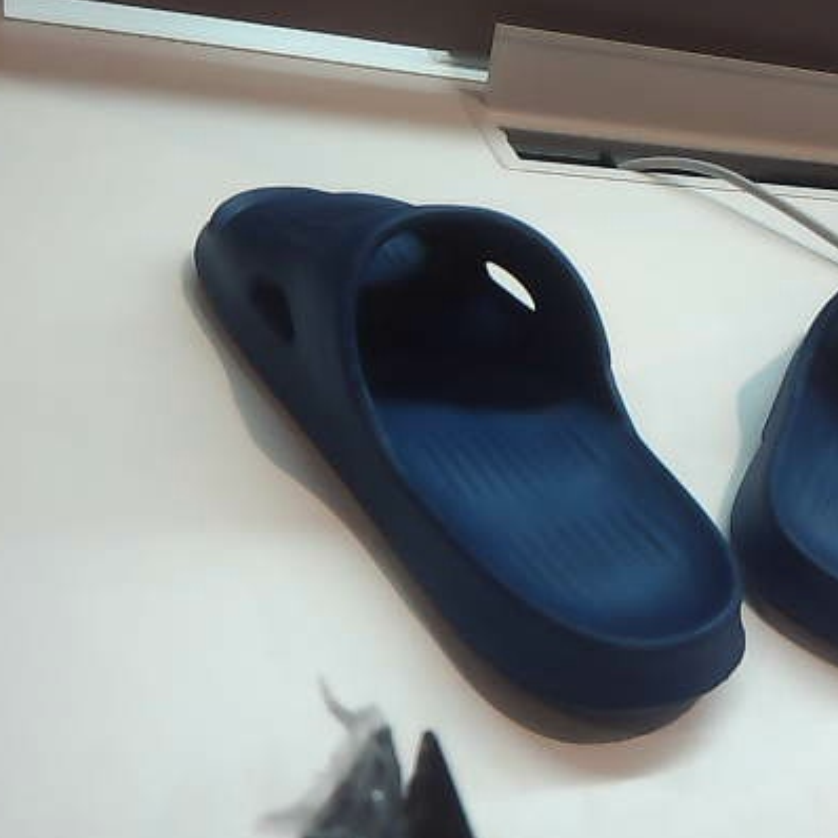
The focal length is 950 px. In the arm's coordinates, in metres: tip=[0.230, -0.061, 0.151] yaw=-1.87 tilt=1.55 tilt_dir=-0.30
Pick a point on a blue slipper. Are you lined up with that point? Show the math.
Blue slipper: pixel (460, 403)
Going straight down, the gripper lands: below the picture
Gap right in the picture ≈ 0.011 m
Gap up in the picture ≈ 0.223 m
Picture right, in the arm's axes = (cos(yaw), sin(yaw)) = (cos(-1.87), sin(-1.87)) = (-0.295, -0.956)
Picture up, in the arm's axes = (-sin(yaw), cos(yaw)) = (0.956, -0.295)
Move = gap right × picture right + gap up × picture up = 0.011 × (-0.295, -0.956) + 0.223 × (0.956, -0.295) = (0.210, -0.076) m
Goal = tip + move = (0.230, -0.061) + (0.210, -0.076) = (0.440, -0.137) m
Length of the move = √(0.210² + (-0.076)²) = 0.223 m
Lined up (within 0.02 m)? 0.223 ≥ 0.02, so no
